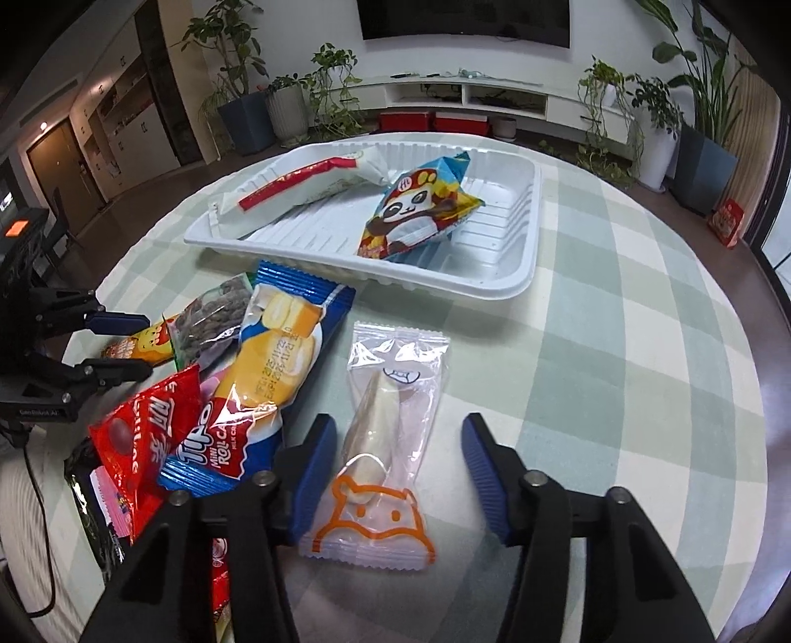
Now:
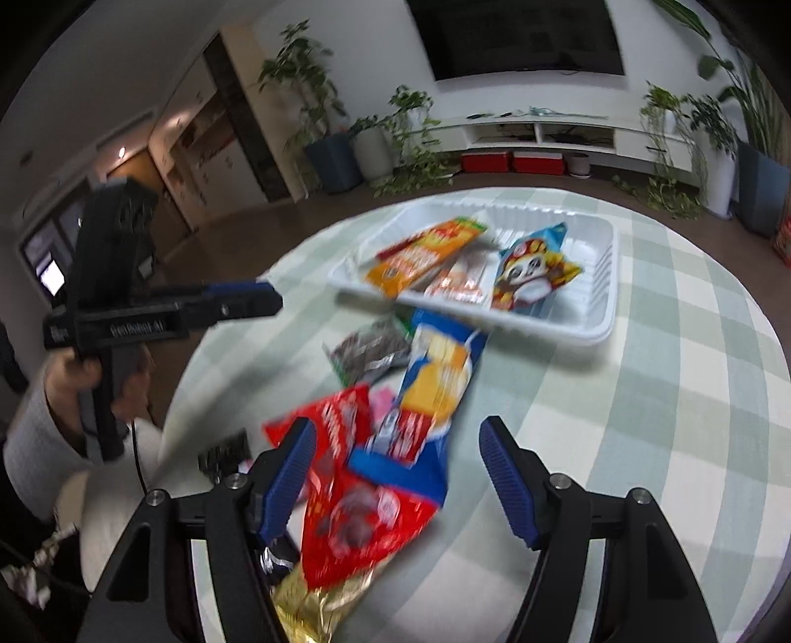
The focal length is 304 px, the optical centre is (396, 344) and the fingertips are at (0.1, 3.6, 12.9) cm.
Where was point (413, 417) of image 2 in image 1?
[228, 410]
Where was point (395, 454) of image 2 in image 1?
[213, 463]
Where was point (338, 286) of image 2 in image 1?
[198, 242]
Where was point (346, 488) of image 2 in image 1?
[150, 512]
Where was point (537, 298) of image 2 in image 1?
[420, 240]
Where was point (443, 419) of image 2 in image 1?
[269, 410]
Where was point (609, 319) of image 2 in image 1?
[526, 270]
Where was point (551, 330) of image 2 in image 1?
[441, 282]
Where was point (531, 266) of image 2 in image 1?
[414, 201]
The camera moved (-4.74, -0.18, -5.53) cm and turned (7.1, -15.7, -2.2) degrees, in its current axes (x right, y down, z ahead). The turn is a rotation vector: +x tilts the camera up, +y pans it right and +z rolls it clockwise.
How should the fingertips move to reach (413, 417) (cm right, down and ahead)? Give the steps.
Same point in image 1: (228, 410)
Lens distortion: too large to triangulate
Estimated depth ~ 17.3 cm
Right of the camera = (x - centre x) * depth / focal length = (413 - 396) * 17.3 / 304 = 1.0 cm
Down from the camera = (y - centre y) * depth / focal length = (417 - 344) * 17.3 / 304 = 4.2 cm
Offset = (right, down, depth) - fingertips = (1.0, 4.2, 17.3) - (0.1, 3.6, 12.9) = (0.9, 0.6, 4.4) cm
Is that point where the fingertips would close? no
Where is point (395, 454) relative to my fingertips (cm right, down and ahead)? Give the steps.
Same point in image 1: (213, 463)
Lens distortion: too large to triangulate
Estimated depth ~ 16.2 cm
Right of the camera ~ -0.1 cm
Down from the camera ~ 6.2 cm
Offset = (right, down, depth) - fingertips = (-0.1, 6.2, 16.2) - (0.1, 3.6, 12.9) = (-0.2, 2.6, 3.3) cm
Is that point where the fingertips would close? no
